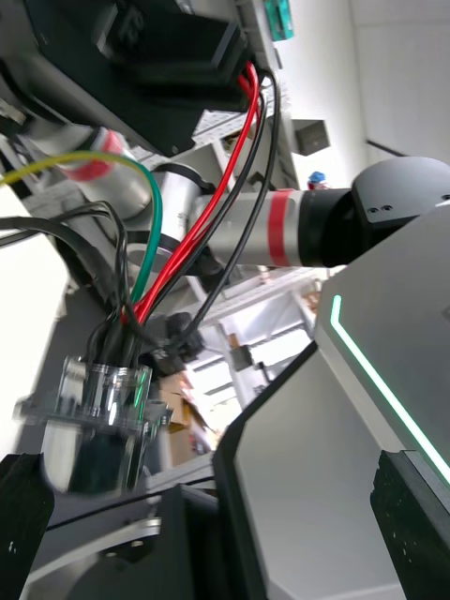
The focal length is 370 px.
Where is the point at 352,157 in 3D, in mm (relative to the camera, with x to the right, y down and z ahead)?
(1075, -1165, 3001)

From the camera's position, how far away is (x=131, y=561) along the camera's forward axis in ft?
0.994

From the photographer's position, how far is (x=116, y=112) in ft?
0.628

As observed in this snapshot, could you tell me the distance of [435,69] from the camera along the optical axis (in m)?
2.070

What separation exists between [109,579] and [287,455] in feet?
0.662

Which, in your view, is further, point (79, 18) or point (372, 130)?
point (372, 130)

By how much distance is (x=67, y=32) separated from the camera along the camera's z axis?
0.522 feet

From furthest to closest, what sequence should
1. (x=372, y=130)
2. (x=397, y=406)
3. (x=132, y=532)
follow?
(x=372, y=130) > (x=132, y=532) > (x=397, y=406)

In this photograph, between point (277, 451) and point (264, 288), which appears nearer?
point (277, 451)

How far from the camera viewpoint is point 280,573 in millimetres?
178

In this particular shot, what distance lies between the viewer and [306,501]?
0.625 ft

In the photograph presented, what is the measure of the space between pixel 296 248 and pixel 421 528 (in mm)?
327

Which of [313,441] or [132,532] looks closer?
[313,441]

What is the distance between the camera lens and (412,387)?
180 millimetres

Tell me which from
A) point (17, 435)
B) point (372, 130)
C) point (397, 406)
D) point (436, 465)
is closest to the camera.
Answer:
point (436, 465)

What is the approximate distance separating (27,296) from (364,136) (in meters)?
3.013

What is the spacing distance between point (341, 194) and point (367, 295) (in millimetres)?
163

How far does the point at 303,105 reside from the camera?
2620 millimetres

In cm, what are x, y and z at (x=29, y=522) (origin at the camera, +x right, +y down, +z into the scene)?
(-4.9, 5.7, 9.3)

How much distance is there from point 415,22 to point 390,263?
100.46 inches

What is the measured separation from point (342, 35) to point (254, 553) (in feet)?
10.088

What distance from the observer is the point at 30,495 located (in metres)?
0.093

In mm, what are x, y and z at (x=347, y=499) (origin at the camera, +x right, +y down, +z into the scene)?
(62, 99, 179)
